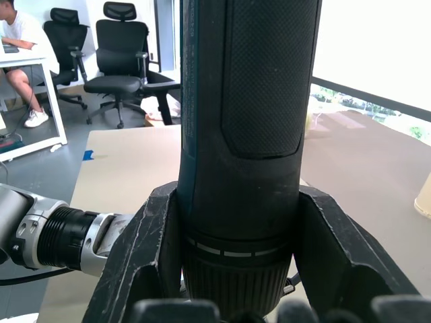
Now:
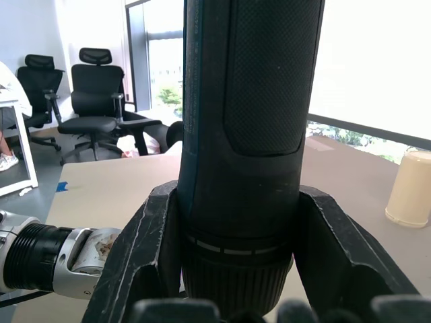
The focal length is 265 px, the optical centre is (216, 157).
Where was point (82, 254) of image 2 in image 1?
[106, 238]
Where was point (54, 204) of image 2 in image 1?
[81, 173]
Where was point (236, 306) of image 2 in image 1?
on the gripper
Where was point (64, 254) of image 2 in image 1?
[90, 238]
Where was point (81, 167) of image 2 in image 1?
[106, 135]
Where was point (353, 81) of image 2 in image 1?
[396, 52]
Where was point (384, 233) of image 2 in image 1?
[409, 226]
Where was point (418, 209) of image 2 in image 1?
out of view
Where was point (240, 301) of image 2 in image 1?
on the gripper
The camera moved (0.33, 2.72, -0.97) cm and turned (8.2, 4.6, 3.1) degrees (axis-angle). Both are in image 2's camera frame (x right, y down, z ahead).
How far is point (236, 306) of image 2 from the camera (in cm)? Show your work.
Match in image 1: it moves with the camera, so can't triangulate
Depth ≈ 8.4 cm
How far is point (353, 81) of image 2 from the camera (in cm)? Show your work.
Match in image 1: (396, 52)
Lens distortion: small
Corrected for the turn = (396, 52) rotated by (-8.2, -4.6, -3.1) degrees = (355, 90)
Shift in y = 90 − 81 = 9 px, too small to triangulate
Depth ≈ 87.1 cm
